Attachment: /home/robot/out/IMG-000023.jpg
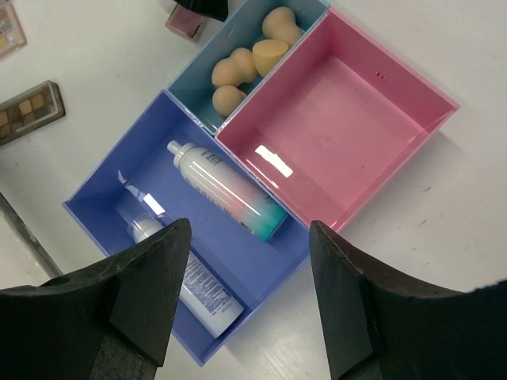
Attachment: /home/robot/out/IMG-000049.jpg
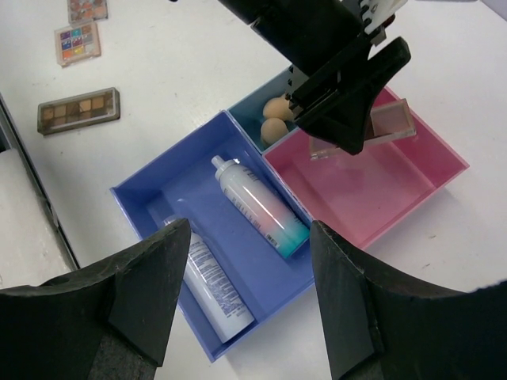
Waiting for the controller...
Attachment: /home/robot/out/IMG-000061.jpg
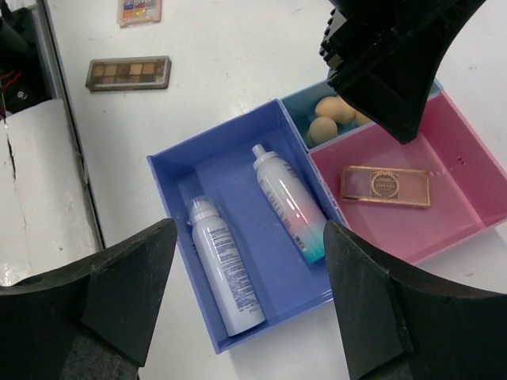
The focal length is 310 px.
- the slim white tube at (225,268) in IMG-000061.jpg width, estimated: 4 centimeters
